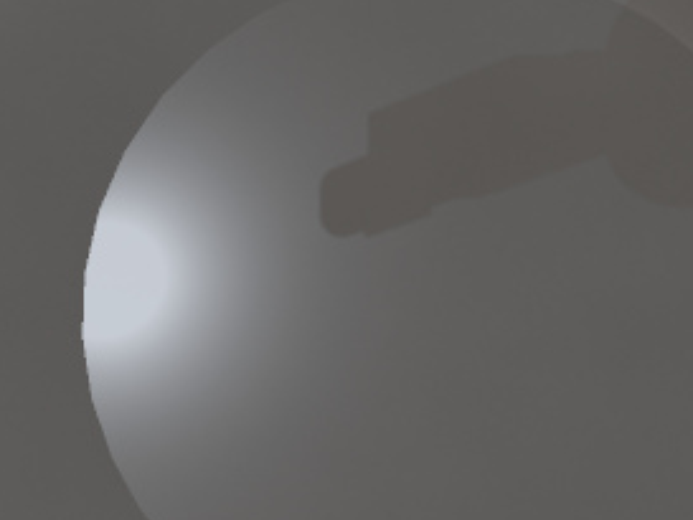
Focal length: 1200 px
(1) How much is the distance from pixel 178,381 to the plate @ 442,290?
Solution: It comes to 4.7 cm.
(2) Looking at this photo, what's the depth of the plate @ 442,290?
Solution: Estimated at 20.0 cm.
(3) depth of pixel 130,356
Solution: About 20.7 cm.
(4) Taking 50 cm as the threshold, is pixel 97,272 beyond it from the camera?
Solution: No
